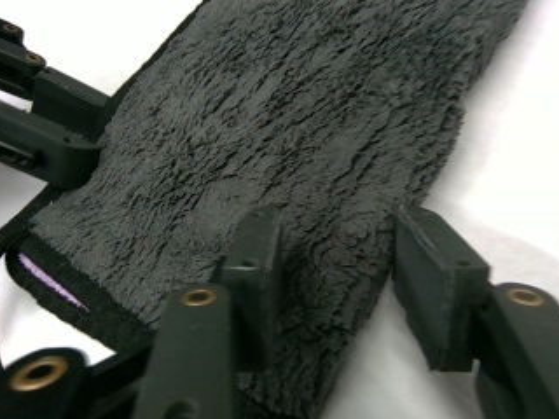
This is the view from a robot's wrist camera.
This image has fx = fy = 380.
What is the depth value of the small purple tag at pixel (46, 280)? Round it. Write numbers in words.
fifteen centimetres
What is the distance between point (498, 402) and point (545, 30), measured point to point? Round it. Write numbers in words.
fourteen centimetres
How far off is point (406, 383) from whoever took this picture? Round it. Write numbers in words.
ten centimetres
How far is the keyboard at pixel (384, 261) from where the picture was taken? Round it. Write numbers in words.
not in frame
